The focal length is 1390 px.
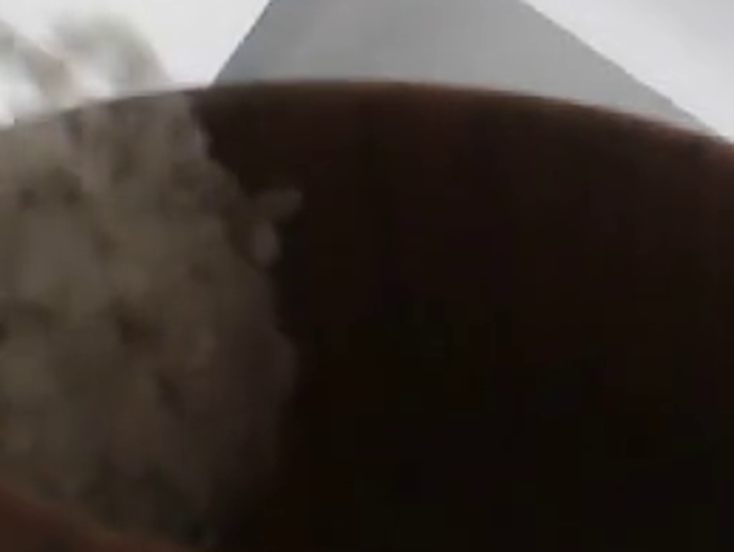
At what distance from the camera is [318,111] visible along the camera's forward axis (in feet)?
0.390

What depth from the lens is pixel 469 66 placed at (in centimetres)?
40.8

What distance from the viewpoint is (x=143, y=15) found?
0.309m

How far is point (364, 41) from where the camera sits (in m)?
0.419

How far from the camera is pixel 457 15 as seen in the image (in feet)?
1.339

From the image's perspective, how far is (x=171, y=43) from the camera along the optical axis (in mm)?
329

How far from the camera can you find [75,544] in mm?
63

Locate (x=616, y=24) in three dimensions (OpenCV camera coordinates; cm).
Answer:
(6.1, -6.2, 33.8)

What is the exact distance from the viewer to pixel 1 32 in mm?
268

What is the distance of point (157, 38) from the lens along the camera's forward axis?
12.69 inches
